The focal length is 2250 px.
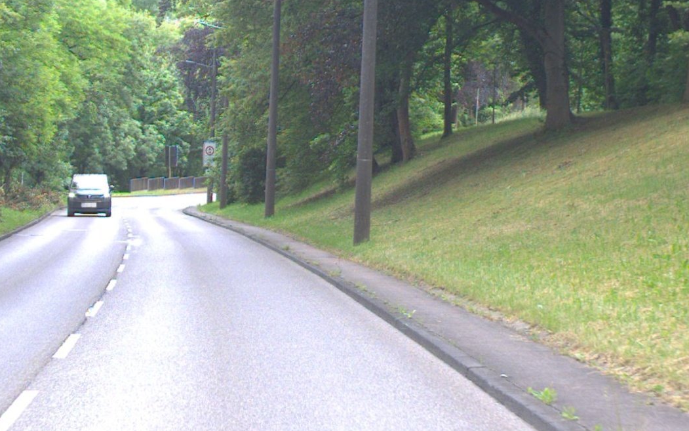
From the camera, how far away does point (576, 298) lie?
23073 mm

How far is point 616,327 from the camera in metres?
20.1

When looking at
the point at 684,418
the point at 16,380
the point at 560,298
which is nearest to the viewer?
the point at 684,418

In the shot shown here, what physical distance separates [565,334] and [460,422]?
7057mm

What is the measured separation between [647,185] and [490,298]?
41.7 ft

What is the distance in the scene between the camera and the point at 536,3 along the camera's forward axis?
62642 mm

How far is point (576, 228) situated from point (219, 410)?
20.7 meters

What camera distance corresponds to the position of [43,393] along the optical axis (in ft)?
52.9

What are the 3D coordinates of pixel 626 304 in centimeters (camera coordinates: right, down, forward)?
(262, 82, 2098)

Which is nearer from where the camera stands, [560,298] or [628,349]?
[628,349]

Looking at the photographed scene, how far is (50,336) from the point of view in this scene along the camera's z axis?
22215 millimetres

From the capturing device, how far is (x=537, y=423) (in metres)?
14.2

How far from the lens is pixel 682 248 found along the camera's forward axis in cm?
2672

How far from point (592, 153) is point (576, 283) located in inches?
1128

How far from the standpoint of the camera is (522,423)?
1426 centimetres

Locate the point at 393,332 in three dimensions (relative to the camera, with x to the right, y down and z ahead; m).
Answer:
(0.50, 1.18, 22.93)

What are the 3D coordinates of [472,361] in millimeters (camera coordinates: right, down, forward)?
(1034, 1171, 18168)

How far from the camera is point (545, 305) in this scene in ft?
77.4

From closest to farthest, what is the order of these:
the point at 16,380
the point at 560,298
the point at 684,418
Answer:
the point at 684,418 → the point at 16,380 → the point at 560,298

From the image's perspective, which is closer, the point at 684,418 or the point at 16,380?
the point at 684,418

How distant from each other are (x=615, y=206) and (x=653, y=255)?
32.9 ft

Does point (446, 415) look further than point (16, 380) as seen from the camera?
No

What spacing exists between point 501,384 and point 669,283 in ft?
20.8
